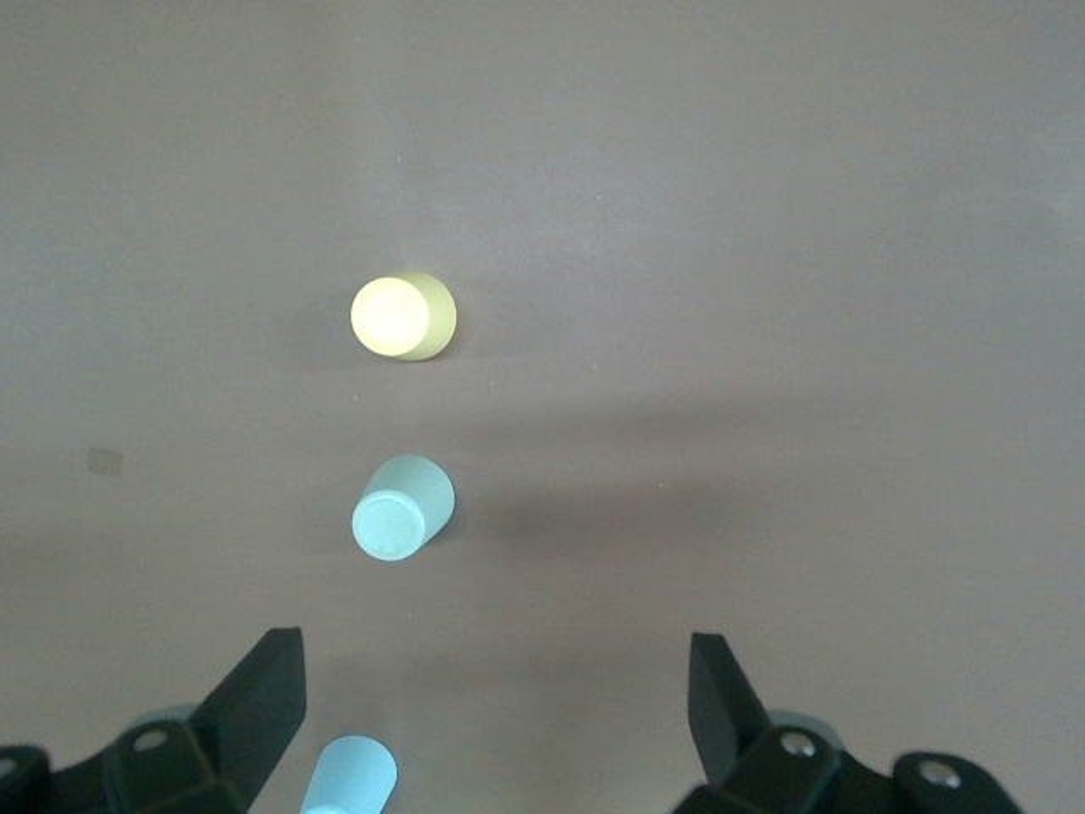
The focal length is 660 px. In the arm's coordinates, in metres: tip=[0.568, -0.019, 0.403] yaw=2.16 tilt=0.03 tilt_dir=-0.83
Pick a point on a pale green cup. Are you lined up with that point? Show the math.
Pale green cup: pixel (402, 509)
Spot straight below the gripper: (543, 422)
Gap right in the image ≈ -0.104 m
Gap up in the image ≈ -0.053 m
Image right, in the arm's axes = (cos(yaw), sin(yaw)) = (cos(2.16), sin(2.16)) = (-0.556, 0.831)
Image up, in the arm's axes = (-sin(yaw), cos(yaw)) = (-0.831, -0.556)
Move = gap right · image right + gap up · image up = -0.104 · (-0.556, 0.831) + (-0.053) · (-0.831, -0.556) = (0.102, -0.057) m
New position = tip + move = (0.568, -0.019) + (0.102, -0.057) = (0.670, -0.076) m
Length of the move = √(0.102² + (-0.057)²) = 0.117 m
Lined up (within 0.02 m)? 0.117 ≥ 0.02, so no
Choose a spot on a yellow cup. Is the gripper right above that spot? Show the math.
Yellow cup: pixel (402, 319)
Spot straight below the gripper: (543, 422)
Gap right in the image ≈ -0.098 m
Gap up in the image ≈ 0.087 m
Image right, in the arm's axes = (cos(yaw), sin(yaw)) = (cos(2.16), sin(2.16)) = (-0.556, 0.831)
Image up, in the arm's axes = (-sin(yaw), cos(yaw)) = (-0.831, -0.556)
Move = gap right · image right + gap up · image up = -0.098 · (-0.556, 0.831) + 0.087 · (-0.831, -0.556) = (-0.018, -0.130) m
New position = tip + move = (0.568, -0.019) + (-0.018, -0.130) = (0.550, -0.149) m
Length of the move = √((-0.018)² + (-0.130)²) = 0.131 m
Lined up (within 0.02 m)? 0.131 ≥ 0.02, so no
